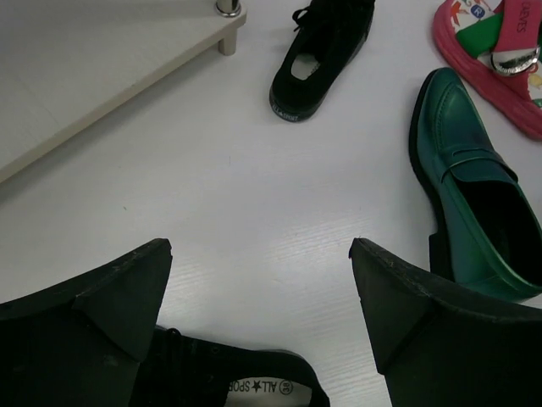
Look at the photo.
Operator: So, the loafer at (486, 242) or the metal leg at (229, 42), which would you say is closer to the gripper's fingertips? Format: JSON
Robot: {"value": "loafer"}
Operator: In the wrist camera image, does the black shoe at (335, 25) need to be moved right or left to be at the metal leg at (229, 42)? Format: JSON
Robot: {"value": "left"}
Operator: Which way does the loafer at (486, 242) have to go in the picture to reach the black shoe at (335, 25)? Up or down? Format: JSON
Robot: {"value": "up"}
